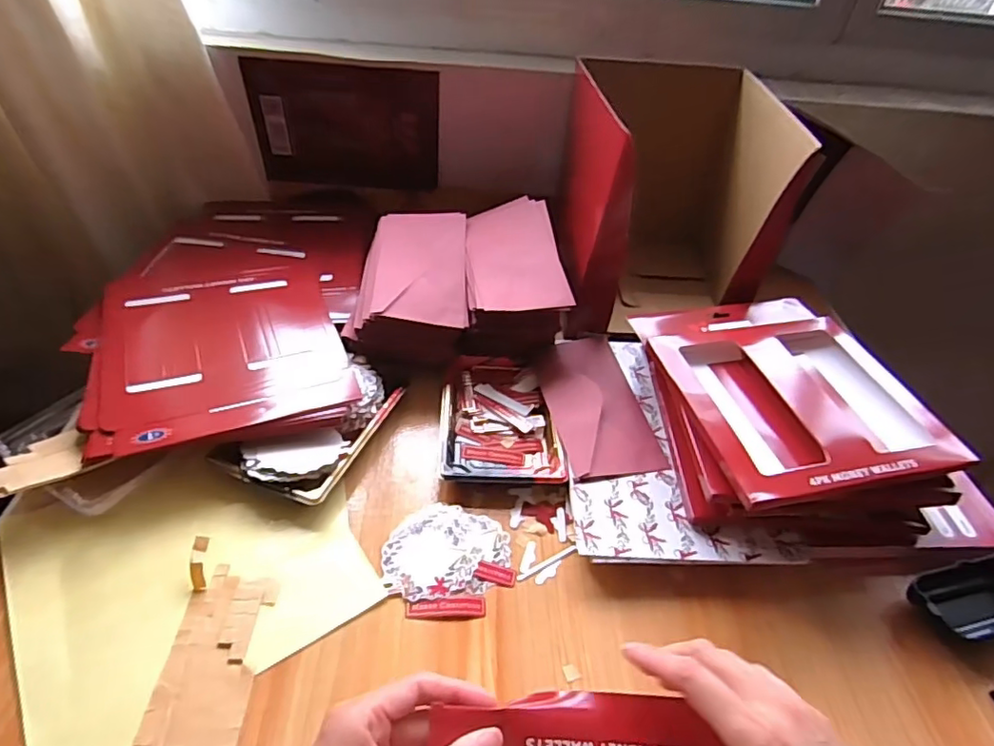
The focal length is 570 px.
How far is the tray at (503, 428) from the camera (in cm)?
55.8
